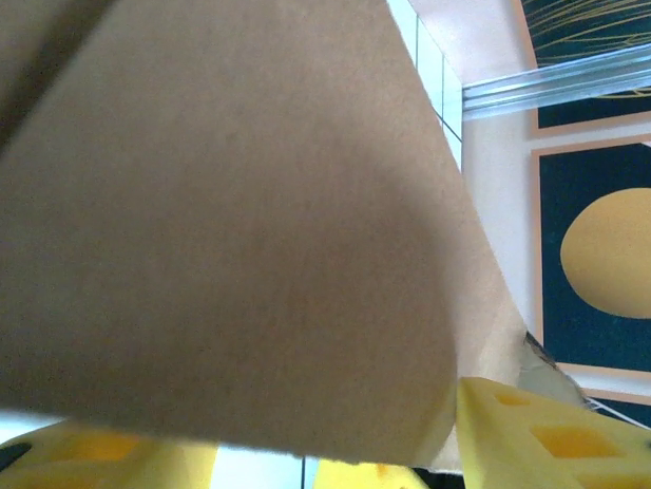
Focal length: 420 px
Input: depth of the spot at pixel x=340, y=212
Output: about 6.2 cm
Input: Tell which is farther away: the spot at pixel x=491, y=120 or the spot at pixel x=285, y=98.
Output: the spot at pixel x=491, y=120
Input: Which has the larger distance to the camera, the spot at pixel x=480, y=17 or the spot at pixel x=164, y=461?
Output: the spot at pixel x=480, y=17
